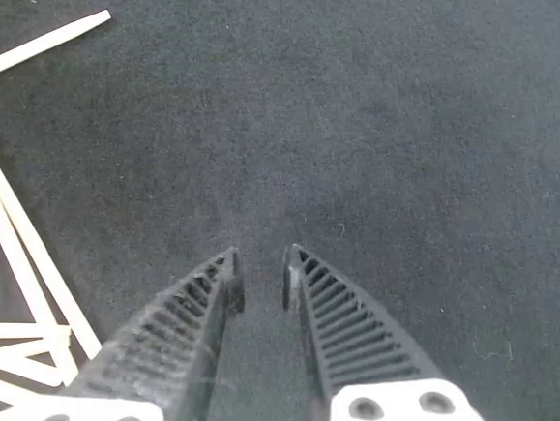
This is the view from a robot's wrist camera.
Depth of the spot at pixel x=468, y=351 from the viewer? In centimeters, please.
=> 19.6 centimeters
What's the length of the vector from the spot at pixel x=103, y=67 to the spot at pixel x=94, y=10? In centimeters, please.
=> 3.0 centimeters
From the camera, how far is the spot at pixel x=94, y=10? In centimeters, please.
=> 20.7 centimeters
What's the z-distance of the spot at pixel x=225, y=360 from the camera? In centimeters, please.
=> 18.1 centimeters
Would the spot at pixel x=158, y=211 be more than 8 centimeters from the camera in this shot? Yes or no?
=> Yes
